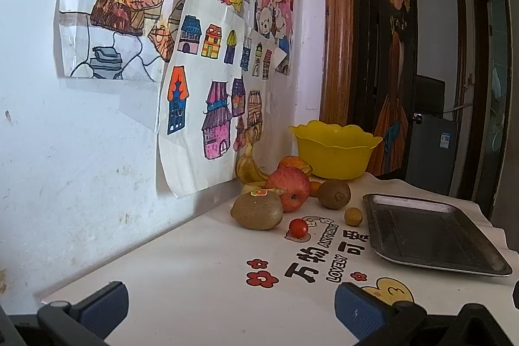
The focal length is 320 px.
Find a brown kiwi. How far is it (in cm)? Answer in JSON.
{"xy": [333, 192], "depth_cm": 49.9}
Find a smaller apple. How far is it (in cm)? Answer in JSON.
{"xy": [288, 178], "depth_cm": 46.4}
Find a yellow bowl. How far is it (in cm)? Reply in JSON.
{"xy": [338, 153], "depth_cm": 64.8}
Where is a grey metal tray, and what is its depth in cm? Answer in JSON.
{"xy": [425, 233], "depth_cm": 43.6}
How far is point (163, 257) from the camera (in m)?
0.321
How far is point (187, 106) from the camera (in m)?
0.380
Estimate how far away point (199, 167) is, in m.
0.417
